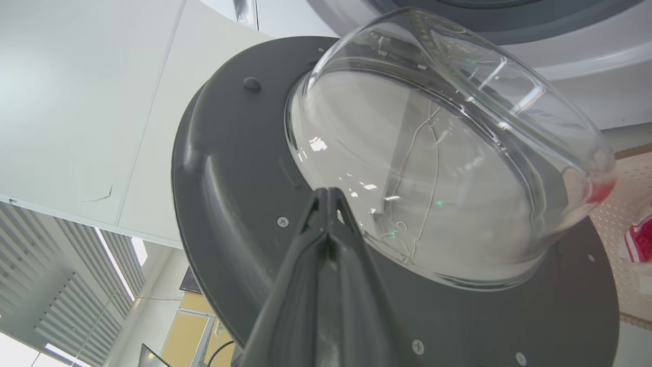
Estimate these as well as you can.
(1) Need depth of the spot at pixel (540, 53) from the camera. Use centimetres.
Solution: 33.6 cm.
(2) Distance, the spot at pixel (540, 53) to the spot at pixel (582, 73)? Use centimetres.
Solution: That's roughly 6.8 cm.
(3) Identify the one closer to the camera: the spot at pixel (579, 80) or the spot at pixel (572, 35).
Solution: It looks like the spot at pixel (572, 35) is nearer.
